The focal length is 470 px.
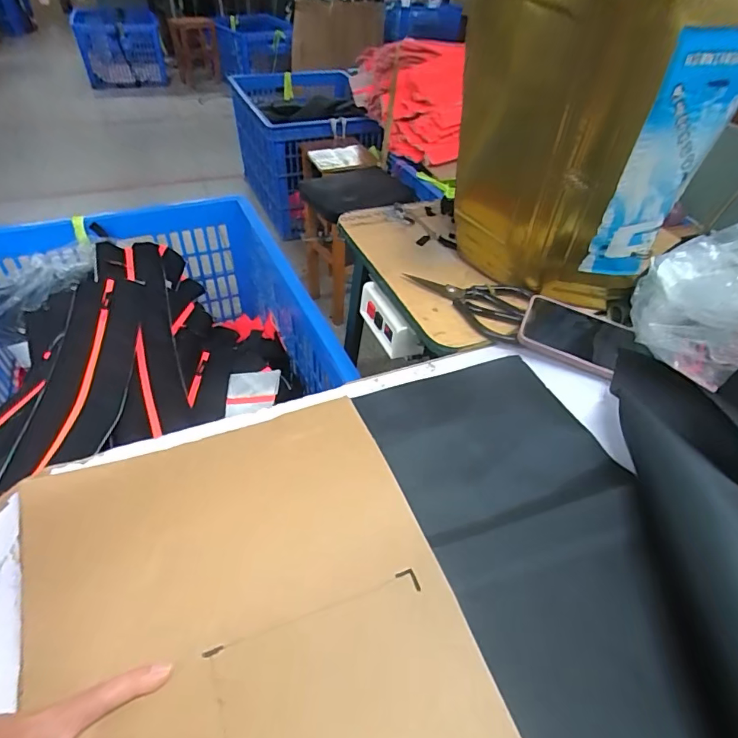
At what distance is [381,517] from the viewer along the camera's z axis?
35.4 cm

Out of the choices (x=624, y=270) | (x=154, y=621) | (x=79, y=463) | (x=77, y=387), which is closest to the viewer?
(x=154, y=621)

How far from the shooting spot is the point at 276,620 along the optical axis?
0.309 meters

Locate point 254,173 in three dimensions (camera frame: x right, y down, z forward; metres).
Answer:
(-0.508, -0.864, 2.073)

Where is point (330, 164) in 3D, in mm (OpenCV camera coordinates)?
(-129, -690, 1584)

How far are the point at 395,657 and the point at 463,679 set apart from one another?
0.142 feet

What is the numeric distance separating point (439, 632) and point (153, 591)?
0.193 meters

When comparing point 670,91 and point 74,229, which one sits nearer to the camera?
point 670,91

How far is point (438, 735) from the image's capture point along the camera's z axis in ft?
0.890

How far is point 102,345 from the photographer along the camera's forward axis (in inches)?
32.61

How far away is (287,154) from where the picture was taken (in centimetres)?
177.1

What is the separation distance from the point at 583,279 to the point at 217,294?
925 millimetres

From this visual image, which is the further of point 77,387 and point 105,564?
point 77,387

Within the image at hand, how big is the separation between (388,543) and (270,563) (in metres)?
0.086

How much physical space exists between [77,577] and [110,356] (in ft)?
1.893

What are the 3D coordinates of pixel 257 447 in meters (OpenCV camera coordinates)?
(-0.094, 0.066, 0.397)

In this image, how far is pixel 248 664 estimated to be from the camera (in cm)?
29.2

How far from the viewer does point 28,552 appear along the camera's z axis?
0.338 meters

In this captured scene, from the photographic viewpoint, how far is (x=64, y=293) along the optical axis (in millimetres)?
921

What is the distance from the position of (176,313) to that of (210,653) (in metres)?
0.785

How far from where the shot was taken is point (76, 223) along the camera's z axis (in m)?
0.997

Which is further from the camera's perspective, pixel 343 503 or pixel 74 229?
pixel 74 229

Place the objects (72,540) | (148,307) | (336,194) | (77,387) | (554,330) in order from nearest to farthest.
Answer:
(72,540) < (554,330) < (77,387) < (148,307) < (336,194)
